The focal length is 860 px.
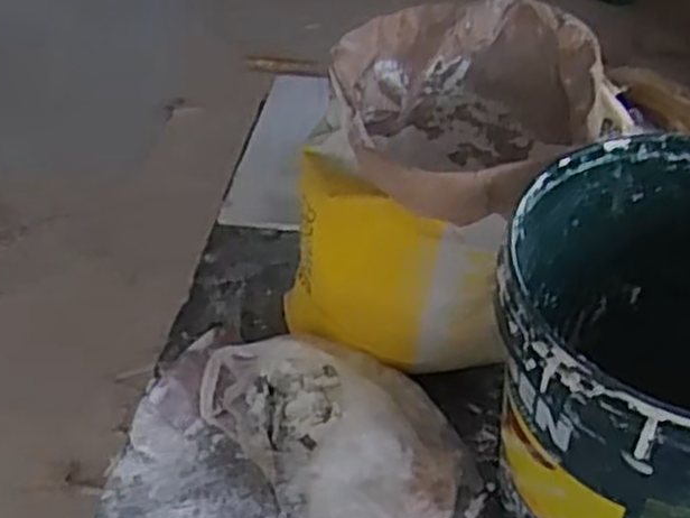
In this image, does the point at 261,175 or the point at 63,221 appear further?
the point at 63,221

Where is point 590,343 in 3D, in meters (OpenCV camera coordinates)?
(0.253, 0.087, 0.869)

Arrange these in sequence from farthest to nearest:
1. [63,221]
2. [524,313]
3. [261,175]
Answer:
1. [63,221]
2. [261,175]
3. [524,313]

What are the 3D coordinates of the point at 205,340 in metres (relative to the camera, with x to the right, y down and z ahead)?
(-0.155, 0.091, 0.965)

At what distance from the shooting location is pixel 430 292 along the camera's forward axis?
84.7 cm

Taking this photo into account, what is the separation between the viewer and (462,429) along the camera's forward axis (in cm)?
92.4

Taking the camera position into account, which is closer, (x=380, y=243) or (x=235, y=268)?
(x=380, y=243)

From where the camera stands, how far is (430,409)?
86.9 centimetres

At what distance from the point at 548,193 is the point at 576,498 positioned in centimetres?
24.5

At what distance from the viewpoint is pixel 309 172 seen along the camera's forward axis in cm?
87.8

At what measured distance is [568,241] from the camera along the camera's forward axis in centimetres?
78.1

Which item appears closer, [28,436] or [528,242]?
[528,242]

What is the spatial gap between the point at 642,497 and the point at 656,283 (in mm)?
286

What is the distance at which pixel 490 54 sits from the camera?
93.5cm

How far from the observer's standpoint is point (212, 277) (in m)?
1.094

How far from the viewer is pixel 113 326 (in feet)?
7.024

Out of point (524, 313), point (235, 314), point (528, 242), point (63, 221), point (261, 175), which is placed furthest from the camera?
point (63, 221)

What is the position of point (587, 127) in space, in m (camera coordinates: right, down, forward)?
(0.228, -0.124, 0.798)

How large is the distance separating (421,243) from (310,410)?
20.2 centimetres

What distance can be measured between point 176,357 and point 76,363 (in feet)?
3.983

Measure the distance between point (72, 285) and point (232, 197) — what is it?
3.907 feet

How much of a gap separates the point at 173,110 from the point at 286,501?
220.4 cm

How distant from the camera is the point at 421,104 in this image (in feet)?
3.260
